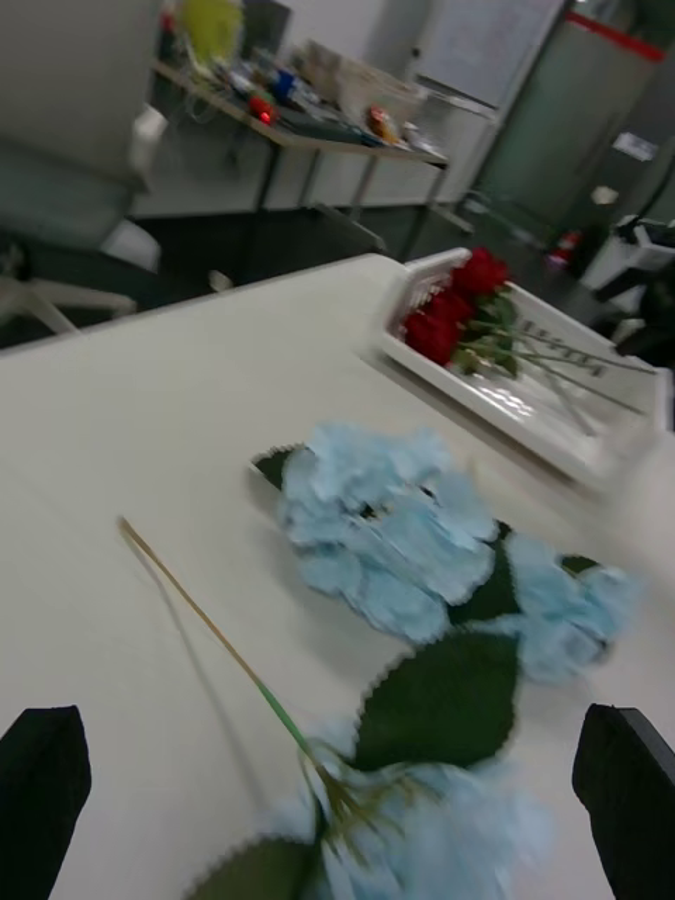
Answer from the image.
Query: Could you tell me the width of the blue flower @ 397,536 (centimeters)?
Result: Maybe 16.7 cm.
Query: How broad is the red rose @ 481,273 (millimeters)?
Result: Roughly 68 mm.
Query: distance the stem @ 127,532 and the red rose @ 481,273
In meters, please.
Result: 0.588 m
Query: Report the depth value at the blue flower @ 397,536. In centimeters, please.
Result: The depth is 37.2 cm.
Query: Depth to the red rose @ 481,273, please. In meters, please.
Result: Its depth is about 0.754 m.
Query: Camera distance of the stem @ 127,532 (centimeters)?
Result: The depth is 38.6 cm.
